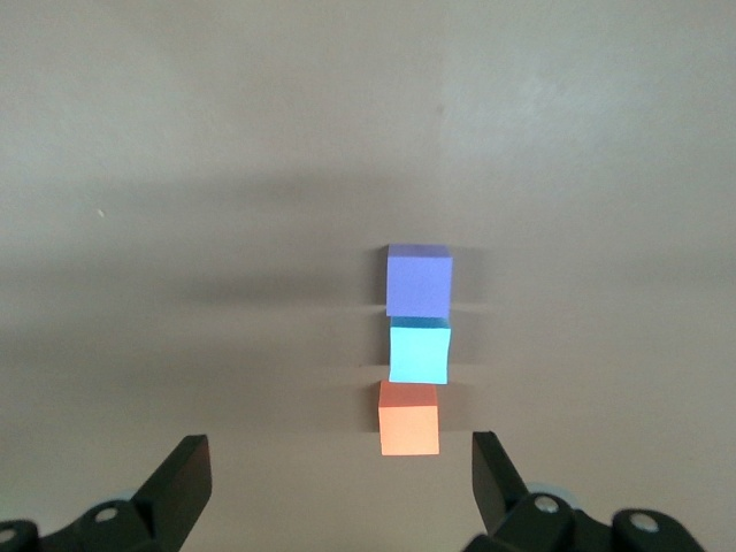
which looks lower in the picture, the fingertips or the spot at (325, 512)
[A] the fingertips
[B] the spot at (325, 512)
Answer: [B] the spot at (325, 512)
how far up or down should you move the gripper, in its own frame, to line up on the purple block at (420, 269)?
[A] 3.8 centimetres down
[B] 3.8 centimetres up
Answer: [B] 3.8 centimetres up
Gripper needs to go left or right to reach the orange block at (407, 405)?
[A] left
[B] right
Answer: [B] right
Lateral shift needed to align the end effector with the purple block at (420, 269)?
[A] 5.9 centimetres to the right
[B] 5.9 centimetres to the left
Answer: [A] 5.9 centimetres to the right
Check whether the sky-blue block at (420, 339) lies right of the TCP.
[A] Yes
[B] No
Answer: [A] Yes
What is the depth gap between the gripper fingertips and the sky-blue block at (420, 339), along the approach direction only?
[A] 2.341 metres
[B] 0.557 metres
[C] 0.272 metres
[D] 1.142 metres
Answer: [C] 0.272 metres
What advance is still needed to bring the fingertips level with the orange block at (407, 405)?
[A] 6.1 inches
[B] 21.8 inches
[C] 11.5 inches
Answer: [C] 11.5 inches
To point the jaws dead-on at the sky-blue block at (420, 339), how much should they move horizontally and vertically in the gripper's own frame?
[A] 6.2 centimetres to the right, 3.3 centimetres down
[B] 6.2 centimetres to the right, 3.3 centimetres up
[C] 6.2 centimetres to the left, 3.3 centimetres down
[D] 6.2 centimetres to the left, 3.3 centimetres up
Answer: [A] 6.2 centimetres to the right, 3.3 centimetres down
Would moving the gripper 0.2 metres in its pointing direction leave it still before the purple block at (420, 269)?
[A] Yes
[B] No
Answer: [A] Yes
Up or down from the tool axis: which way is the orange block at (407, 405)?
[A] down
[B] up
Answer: [A] down
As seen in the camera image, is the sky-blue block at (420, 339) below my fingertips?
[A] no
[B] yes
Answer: [A] no
